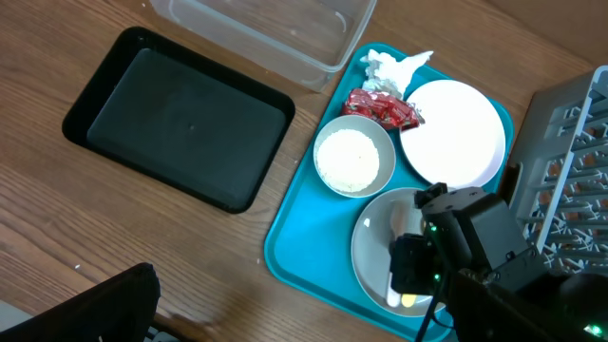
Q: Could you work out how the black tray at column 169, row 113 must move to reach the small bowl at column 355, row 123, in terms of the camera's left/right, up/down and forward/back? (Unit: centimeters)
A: 27.7 centimetres to the right, 1.4 centimetres down and 0.2 centimetres forward
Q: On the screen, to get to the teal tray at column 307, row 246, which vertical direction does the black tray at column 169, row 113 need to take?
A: down
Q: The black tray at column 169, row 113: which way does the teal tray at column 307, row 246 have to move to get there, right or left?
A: left
